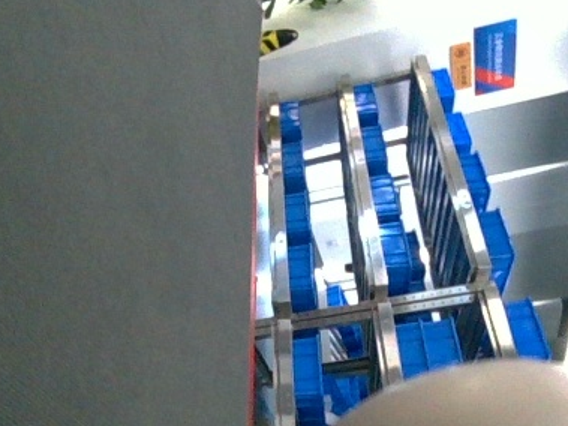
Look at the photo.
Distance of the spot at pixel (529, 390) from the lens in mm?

93

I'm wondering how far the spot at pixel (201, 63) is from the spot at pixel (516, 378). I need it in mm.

740

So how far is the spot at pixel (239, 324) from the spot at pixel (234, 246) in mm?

105

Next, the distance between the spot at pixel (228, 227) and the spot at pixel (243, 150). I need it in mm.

201

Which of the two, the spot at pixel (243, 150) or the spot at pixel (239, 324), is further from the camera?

spot at pixel (243, 150)

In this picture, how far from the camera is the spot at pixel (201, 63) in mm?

790

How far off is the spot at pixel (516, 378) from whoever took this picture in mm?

97

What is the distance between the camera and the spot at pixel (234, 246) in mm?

761

